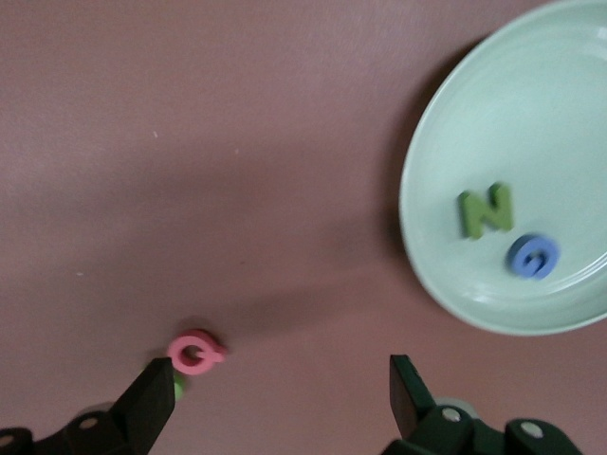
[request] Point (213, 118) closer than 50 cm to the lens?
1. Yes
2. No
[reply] 1. Yes
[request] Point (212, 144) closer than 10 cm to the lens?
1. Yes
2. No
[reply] 2. No
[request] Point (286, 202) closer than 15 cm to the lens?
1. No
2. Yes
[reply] 1. No
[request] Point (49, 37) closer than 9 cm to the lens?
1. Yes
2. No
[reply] 2. No
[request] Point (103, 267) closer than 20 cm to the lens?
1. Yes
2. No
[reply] 2. No
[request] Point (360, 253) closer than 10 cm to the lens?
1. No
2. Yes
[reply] 1. No
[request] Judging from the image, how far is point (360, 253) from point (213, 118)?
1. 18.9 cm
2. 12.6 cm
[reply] 2. 12.6 cm
